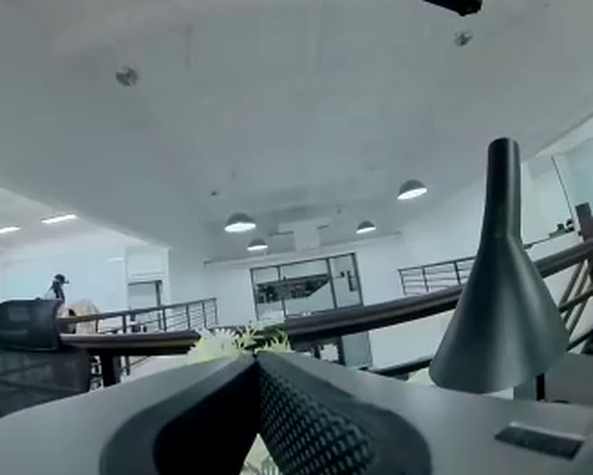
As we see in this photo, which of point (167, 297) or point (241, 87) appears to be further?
point (167, 297)

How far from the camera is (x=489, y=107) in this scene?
393.4 cm

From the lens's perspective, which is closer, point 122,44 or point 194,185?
point 122,44

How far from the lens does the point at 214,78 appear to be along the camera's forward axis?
275.1 centimetres

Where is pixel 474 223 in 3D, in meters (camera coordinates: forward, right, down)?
(5.382, 3.782, -0.257)

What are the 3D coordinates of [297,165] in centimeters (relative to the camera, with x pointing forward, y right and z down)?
(501.0, 3.1, -135.3)

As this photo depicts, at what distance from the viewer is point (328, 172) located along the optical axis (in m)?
5.46

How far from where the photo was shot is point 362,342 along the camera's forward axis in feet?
27.21

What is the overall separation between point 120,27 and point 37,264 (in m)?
6.08

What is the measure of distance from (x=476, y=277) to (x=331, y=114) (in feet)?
13.16

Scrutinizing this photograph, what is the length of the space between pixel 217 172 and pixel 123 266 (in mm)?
3040

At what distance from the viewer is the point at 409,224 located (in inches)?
319.23

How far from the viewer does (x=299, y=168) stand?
5.13m

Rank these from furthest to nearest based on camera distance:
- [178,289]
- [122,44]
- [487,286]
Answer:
[178,289], [122,44], [487,286]

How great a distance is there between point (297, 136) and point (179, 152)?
1.89 m

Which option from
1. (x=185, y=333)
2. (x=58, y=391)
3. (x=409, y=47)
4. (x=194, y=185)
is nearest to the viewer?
(x=58, y=391)

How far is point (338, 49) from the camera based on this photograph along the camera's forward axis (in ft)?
8.91

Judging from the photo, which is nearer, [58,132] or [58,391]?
[58,391]

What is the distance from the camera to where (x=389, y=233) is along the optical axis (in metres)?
8.57

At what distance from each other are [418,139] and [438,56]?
1.94 meters

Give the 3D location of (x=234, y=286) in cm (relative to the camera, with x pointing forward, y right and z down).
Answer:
(788.8, -181.9, 146.3)

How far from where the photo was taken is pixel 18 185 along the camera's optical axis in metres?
1.67

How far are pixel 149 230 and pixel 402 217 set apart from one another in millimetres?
7407
